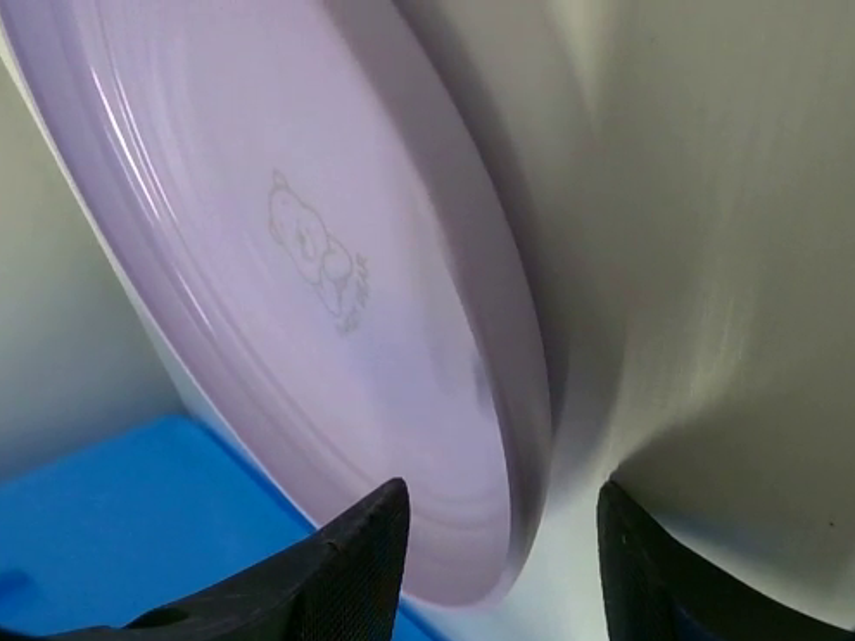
Could you work out how far sideways the hand must move to line up with the lilac plate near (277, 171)? In cm, please.
left: 5.7
Would the lilac plate remain out ahead of the end effector after it moves 3 cm forward?
Yes
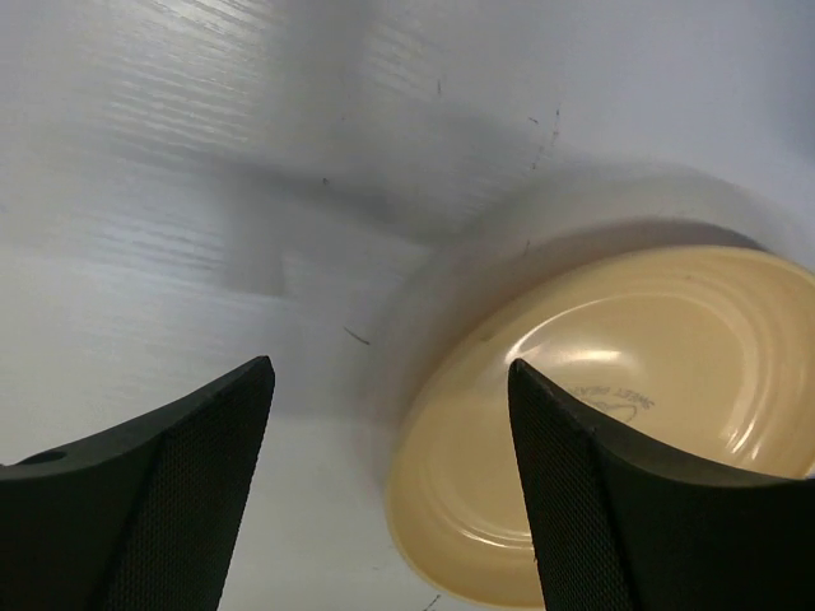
Could you work out how far sideways the hand must move to line up with the yellow plate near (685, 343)? In cm, please.
right: 12.2
Would the yellow plate remain out ahead of the end effector after it moves 2 cm forward?
Yes
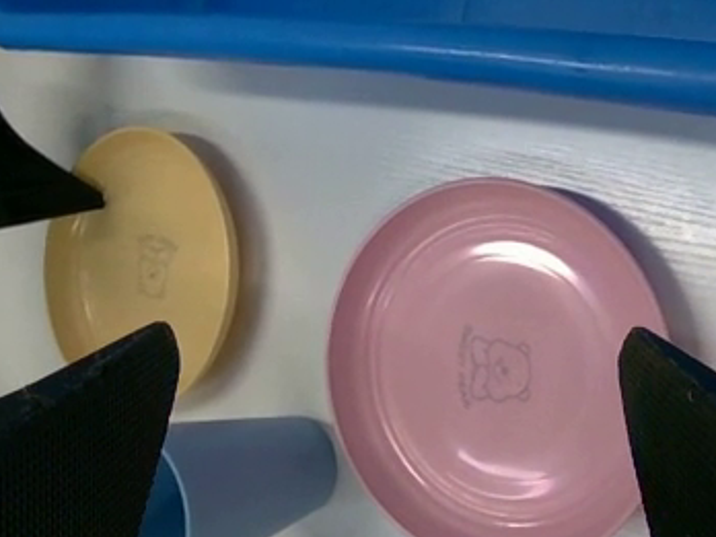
Could you work out how far sideways the hand must move to line up with the pink plate near (488, 305)? In cm, please.
right: 3.7
Would the pink plate near (488, 305) remain out ahead of the end effector after it moves 33 cm forward?
No
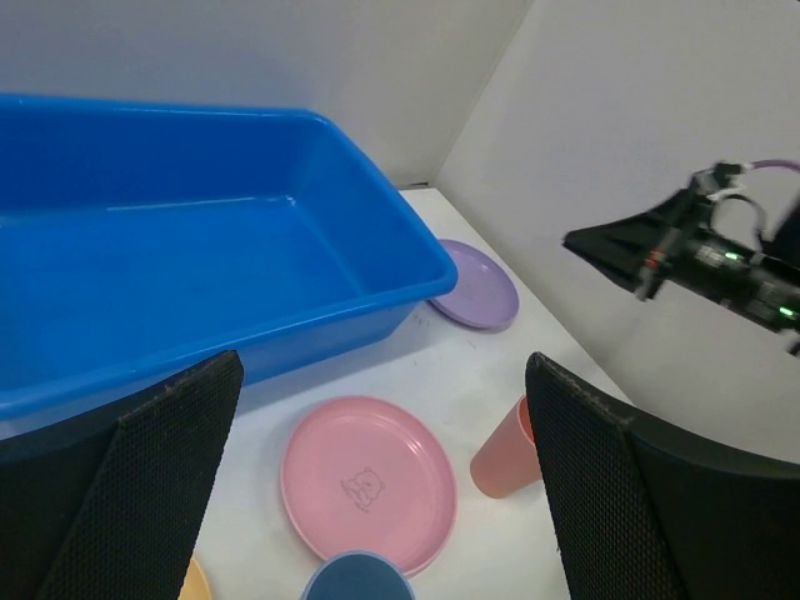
Could you work out how far sideways the hand must move to line up with the pink plate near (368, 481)? In cm, please.
left: 3.0
Would the pink plate remain out ahead of the end effector after it moves 20 cm forward?
No
